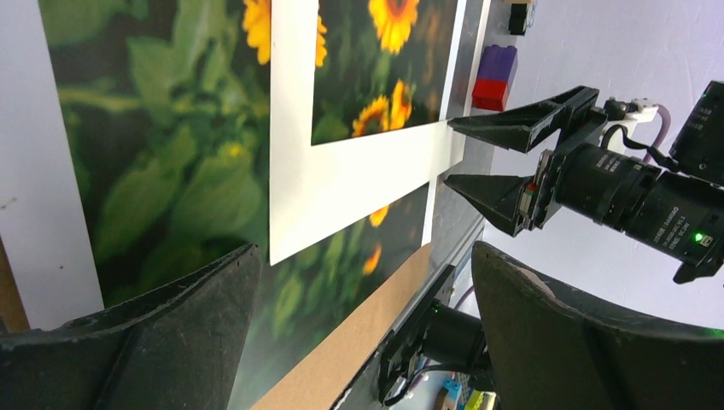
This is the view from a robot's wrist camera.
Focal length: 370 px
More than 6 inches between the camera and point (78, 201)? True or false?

False.

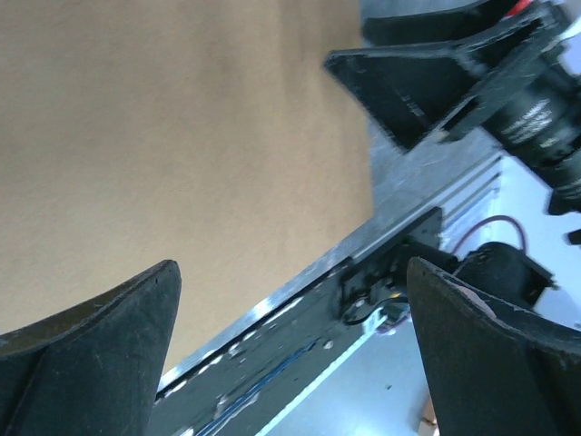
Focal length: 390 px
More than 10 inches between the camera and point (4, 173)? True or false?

False.

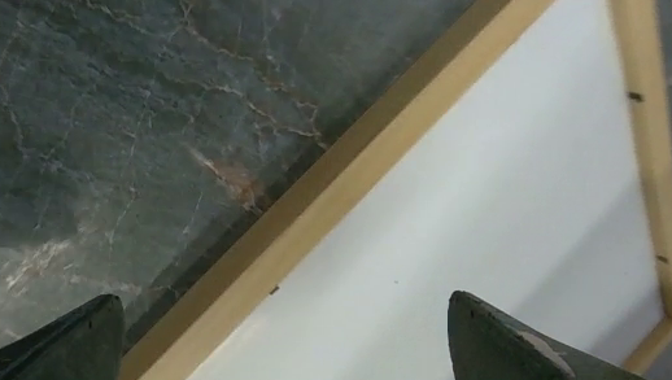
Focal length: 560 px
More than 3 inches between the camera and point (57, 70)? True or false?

True.

